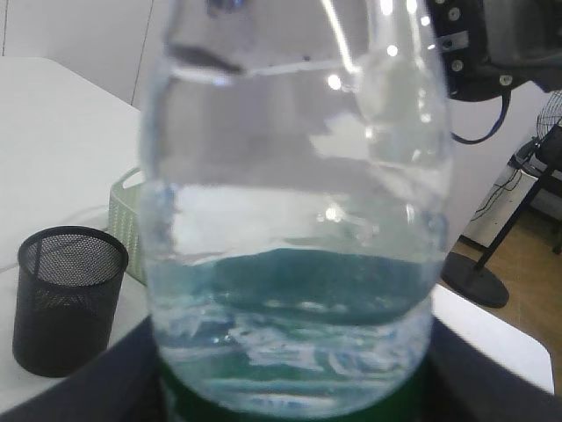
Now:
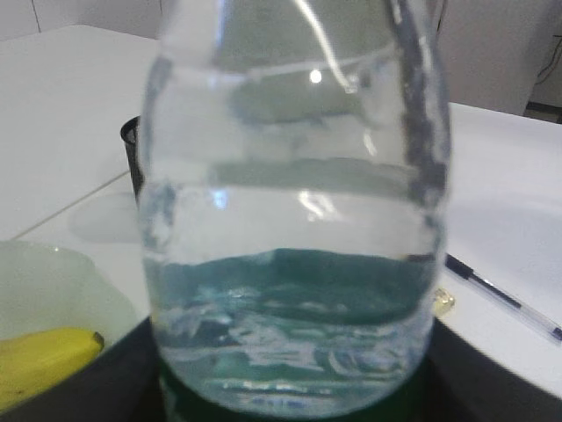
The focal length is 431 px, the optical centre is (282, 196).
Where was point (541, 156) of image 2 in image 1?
hidden
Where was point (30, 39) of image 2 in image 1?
out of view
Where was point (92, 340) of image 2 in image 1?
out of view
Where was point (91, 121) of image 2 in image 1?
[11, 183]
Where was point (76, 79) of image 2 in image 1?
[16, 125]
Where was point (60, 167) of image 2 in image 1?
out of view
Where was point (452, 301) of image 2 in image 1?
out of view
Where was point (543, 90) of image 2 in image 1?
[472, 227]
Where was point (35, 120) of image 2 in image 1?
out of view
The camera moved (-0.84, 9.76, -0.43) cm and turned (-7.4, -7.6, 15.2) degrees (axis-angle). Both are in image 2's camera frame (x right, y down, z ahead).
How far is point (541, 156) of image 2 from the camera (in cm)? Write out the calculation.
Match in image 1: hidden, so can't triangulate
Depth ≈ 59.9 cm
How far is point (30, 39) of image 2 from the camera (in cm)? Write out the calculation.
Match in image 1: out of view, so can't triangulate
Depth ≈ 93.3 cm
